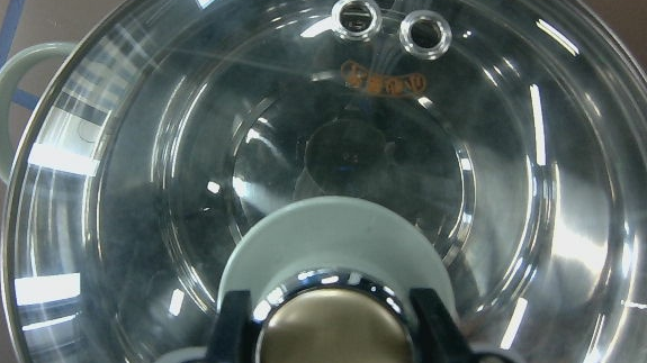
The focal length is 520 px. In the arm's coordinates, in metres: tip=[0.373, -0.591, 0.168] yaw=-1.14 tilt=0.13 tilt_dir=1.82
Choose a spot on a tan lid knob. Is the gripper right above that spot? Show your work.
Tan lid knob: at (338, 352)
Going straight down, the gripper lands at: (329, 318)
Offset right in the picture ≈ 0.004 m
Offset up in the picture ≈ 0.005 m (as if seen from straight overhead; perspective puts the point's pixel below the landing spot)
Picture right, in the arm's axes = (cos(yaw), sin(yaw)) = (cos(-1.14), sin(-1.14)) = (0.418, -0.909)
Picture up, in the arm's axes = (-sin(yaw), cos(yaw)) = (0.909, 0.418)
Move = offset right × picture right + offset up × picture up = 0.004 × (0.418, -0.909) + 0.005 × (0.909, 0.418) = (0.006, -0.002) m
Goal = tip + move = (0.373, -0.591) + (0.006, -0.002) = (0.379, -0.593) m
Distance to move = √(0.006² + (-0.002)²) = 0.006 m
Lined up (within 0.02 m)? 0.006 < 0.02, so yes
